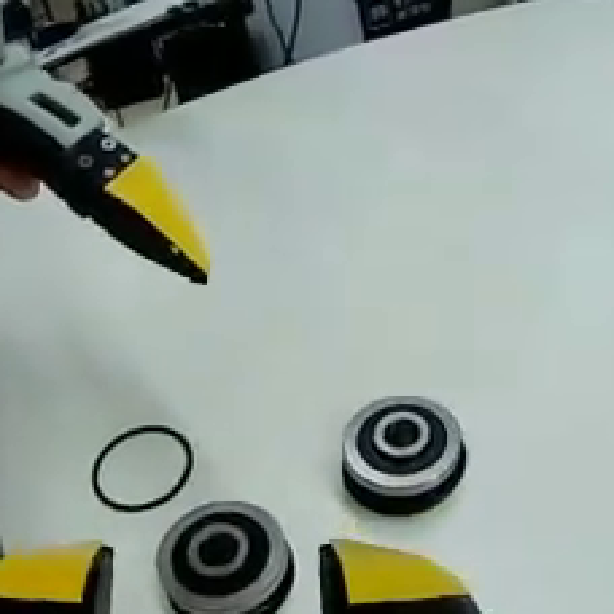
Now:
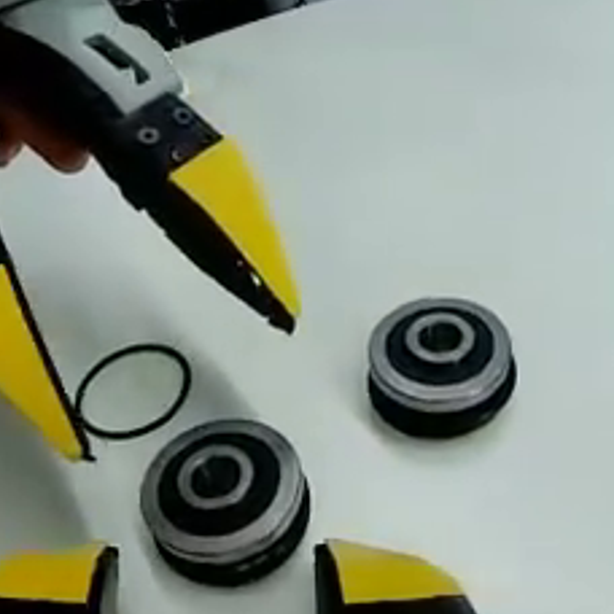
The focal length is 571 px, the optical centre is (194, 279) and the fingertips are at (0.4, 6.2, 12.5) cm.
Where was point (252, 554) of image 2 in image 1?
[249, 609]
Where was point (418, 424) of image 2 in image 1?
[384, 504]
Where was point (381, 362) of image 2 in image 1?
[352, 453]
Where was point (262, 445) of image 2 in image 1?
[254, 523]
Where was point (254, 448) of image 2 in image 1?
[248, 525]
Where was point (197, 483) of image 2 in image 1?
[203, 554]
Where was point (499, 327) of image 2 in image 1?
[452, 421]
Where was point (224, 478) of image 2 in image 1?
[226, 550]
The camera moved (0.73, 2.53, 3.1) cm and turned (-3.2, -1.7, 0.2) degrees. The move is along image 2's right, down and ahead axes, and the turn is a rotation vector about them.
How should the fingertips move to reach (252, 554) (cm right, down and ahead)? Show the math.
Match in image 1: (249, 609)
Lens distortion: too large to triangulate
Depth ~ 12.0 cm
Right of the camera ~ 1.3 cm
Down from the camera ~ 6.3 cm
From the fingertips = (right, down, depth) - fingertips = (1.3, 6.3, 12.0) - (0.4, 6.2, 12.5) = (0.9, 0.1, -0.5) cm
Between the fingers? yes
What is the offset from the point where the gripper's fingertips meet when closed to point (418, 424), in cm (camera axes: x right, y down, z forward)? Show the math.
Match in image 1: (384, 504)
Lens distortion: too large to triangulate
Depth ~ 14.2 cm
Right of the camera ~ 6.0 cm
Down from the camera ~ 3.9 cm
From the fingertips = (right, down, depth) - fingertips = (6.0, 3.9, 14.2) - (0.4, 6.2, 12.5) = (5.6, -2.3, 1.7) cm
Between the fingers? no
